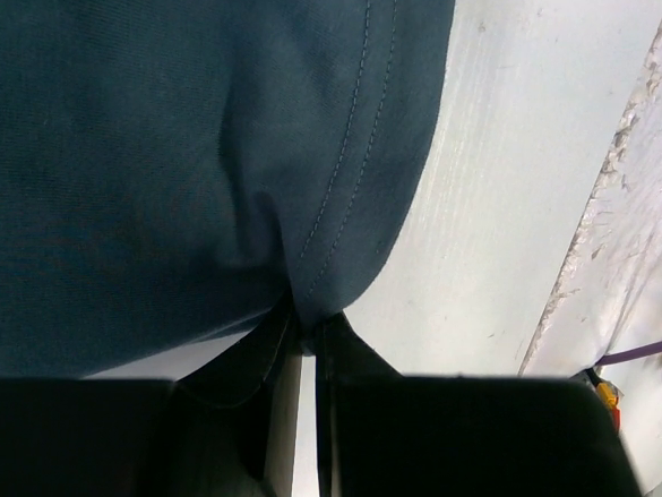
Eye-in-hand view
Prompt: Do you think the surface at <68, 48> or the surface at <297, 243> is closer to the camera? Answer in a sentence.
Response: The surface at <68, 48> is in front.

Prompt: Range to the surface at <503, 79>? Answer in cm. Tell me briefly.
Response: Roughly 16cm.

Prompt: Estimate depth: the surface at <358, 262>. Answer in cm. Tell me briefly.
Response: Maybe 15cm.

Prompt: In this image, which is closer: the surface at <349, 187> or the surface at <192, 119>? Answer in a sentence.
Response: The surface at <192, 119> is in front.

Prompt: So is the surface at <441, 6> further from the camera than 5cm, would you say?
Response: Yes.

